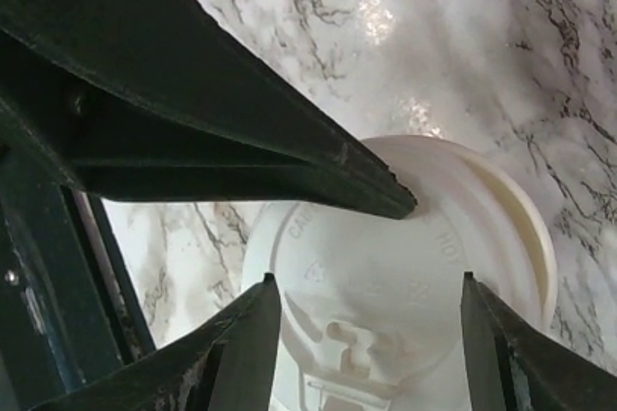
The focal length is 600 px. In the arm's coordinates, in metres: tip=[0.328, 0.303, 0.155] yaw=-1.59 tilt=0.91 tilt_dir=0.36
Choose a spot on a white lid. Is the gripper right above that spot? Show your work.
White lid: at (370, 355)
Going straight down, the gripper lands at: (393, 288)
Offset right in the picture ≈ -0.007 m
Offset up in the picture ≈ -0.019 m
Picture right, in the arm's axes = (cos(yaw), sin(yaw)) = (cos(-1.59), sin(-1.59)) = (-0.019, -1.000)
Picture up, in the arm's axes = (-sin(yaw), cos(yaw)) = (1.000, -0.019)
Move = offset right × picture right + offset up × picture up = -0.007 × (-0.019, -1.000) + (-0.019) × (1.000, -0.019) = (-0.019, 0.007) m
Target = tip + move = (0.328, 0.303) + (-0.019, 0.007) = (0.309, 0.310) m
Distance to move = √((-0.019)² + 0.007²) = 0.02025 m
Lined up (within 0.02 m)? 0.02025 ≥ 0.02, so no
